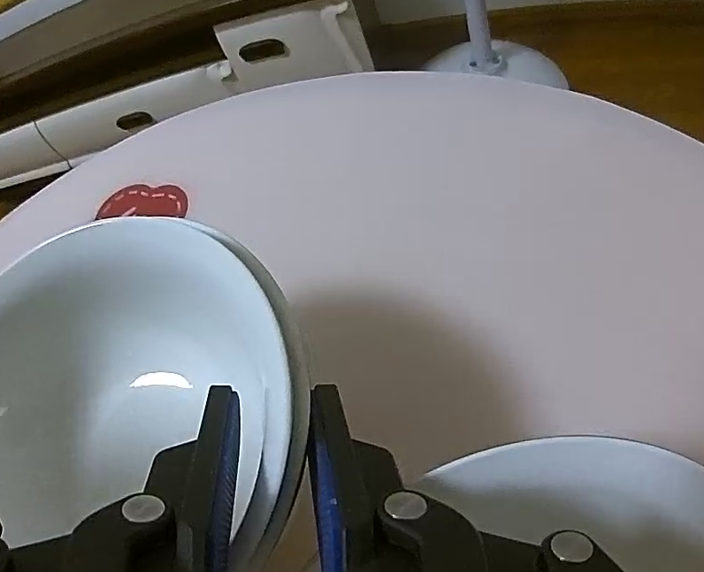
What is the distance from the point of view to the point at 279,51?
1.05 metres

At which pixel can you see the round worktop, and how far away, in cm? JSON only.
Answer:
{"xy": [587, 263], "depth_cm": 18.3}

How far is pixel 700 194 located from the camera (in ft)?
0.60

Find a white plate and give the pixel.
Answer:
[632,530]

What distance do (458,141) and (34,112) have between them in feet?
4.49

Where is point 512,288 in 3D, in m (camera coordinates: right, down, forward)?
(0.057, 0.001, 0.187)

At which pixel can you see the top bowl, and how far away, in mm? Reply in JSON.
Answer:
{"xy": [94, 378], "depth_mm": 157}

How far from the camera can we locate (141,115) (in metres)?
1.19

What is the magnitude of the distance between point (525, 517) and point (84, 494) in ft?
0.41

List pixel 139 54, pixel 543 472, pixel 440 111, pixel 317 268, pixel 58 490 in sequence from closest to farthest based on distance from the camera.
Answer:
pixel 543 472 → pixel 58 490 → pixel 317 268 → pixel 440 111 → pixel 139 54

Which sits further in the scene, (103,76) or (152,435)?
(103,76)

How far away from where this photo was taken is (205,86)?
1.13 m

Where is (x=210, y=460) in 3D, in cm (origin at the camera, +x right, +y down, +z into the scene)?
(-2.3, 3.0, 8.6)

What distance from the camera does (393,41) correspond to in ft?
4.41

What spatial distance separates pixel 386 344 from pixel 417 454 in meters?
0.04

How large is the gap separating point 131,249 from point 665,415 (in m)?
0.17

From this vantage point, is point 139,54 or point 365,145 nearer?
point 365,145

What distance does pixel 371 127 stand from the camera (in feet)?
0.81

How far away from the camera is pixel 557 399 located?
0.16 m

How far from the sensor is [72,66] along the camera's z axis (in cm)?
108.7
